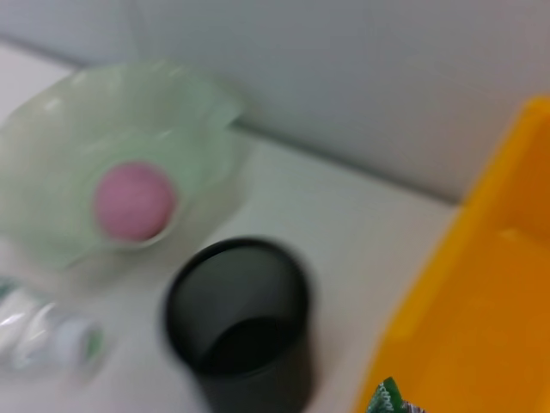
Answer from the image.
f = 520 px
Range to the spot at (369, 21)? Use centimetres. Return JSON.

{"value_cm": 34.2}

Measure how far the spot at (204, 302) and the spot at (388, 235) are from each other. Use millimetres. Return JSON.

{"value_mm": 170}

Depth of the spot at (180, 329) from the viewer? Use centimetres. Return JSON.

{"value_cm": 32.4}

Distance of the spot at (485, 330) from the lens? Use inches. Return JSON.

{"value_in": 14.6}

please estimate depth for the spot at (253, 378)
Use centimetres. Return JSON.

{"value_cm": 27.4}

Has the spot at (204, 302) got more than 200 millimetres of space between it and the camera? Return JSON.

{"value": true}

